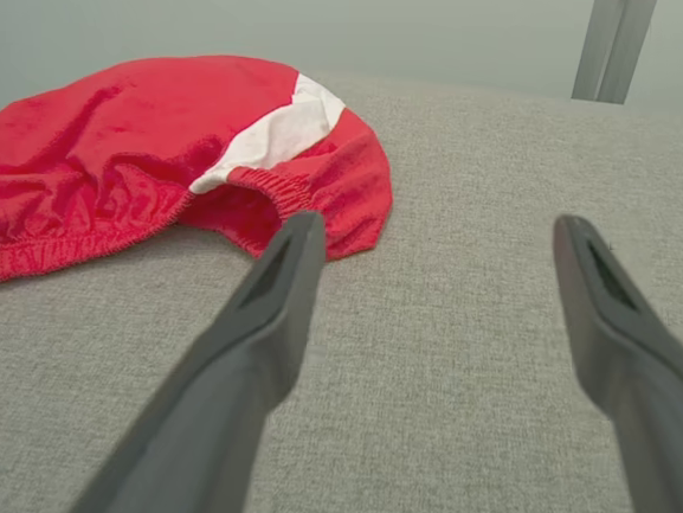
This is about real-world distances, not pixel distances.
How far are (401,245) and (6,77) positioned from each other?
0.843 m

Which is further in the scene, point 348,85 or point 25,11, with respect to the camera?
point 25,11

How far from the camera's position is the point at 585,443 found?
0.209 m

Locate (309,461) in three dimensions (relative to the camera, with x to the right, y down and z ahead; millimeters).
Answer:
(-10, 71, 210)

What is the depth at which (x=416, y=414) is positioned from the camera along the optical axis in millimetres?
220

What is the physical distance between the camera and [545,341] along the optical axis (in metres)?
0.242

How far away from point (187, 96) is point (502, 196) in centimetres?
18.3

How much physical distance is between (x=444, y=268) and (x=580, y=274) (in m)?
0.190

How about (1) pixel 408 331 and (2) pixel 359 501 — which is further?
(1) pixel 408 331

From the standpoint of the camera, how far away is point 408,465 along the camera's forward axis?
0.207 meters

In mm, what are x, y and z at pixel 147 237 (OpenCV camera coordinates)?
(-89, -10, 282)

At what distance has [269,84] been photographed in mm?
348

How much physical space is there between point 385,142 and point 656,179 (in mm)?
175

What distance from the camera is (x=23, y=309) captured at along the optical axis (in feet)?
0.873

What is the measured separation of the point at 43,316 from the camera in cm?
26.2

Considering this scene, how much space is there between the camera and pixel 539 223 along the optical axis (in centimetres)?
30.2

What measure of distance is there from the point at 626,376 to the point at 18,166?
0.300 m

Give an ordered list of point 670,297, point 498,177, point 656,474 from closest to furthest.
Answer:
point 656,474
point 670,297
point 498,177

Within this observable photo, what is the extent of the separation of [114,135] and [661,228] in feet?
0.968

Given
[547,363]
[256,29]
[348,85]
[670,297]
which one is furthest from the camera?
[256,29]

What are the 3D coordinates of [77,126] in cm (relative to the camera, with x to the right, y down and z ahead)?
(-13.6, -6.9, 31.5)

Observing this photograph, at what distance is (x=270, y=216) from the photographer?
270 mm

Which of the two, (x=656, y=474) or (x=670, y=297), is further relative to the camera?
(x=670, y=297)
